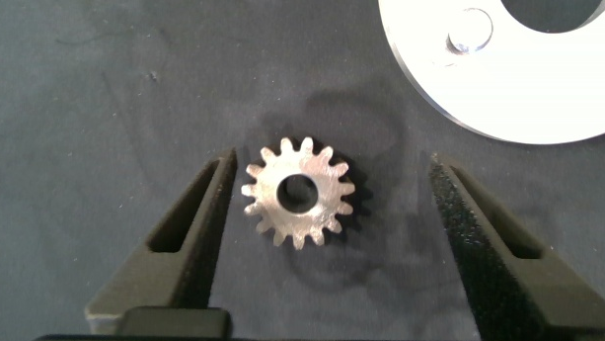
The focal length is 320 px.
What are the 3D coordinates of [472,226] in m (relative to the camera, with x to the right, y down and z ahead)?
(0.048, 0.016, 0.089)

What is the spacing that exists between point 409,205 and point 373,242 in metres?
0.023

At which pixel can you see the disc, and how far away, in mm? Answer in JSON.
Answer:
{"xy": [524, 101], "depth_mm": 128}

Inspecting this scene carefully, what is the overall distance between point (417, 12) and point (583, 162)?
9.9 cm

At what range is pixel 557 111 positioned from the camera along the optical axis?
128mm

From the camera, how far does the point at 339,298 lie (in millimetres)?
149

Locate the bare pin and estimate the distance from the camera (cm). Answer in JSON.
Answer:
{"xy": [468, 34], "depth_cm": 10.9}

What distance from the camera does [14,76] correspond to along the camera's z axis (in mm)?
137

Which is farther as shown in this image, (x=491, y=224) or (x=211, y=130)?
(x=211, y=130)

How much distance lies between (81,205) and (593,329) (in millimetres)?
178

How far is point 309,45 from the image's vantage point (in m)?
0.132

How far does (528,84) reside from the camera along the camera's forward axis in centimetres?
12.7

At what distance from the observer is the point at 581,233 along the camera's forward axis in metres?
0.143

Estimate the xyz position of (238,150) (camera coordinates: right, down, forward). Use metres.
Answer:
(-0.028, -0.009, 0.139)

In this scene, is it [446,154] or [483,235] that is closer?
[483,235]

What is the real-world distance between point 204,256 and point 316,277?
77 millimetres

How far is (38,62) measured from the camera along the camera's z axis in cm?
13.6

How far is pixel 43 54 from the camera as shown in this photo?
135 millimetres

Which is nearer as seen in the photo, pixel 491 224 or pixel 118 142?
pixel 491 224
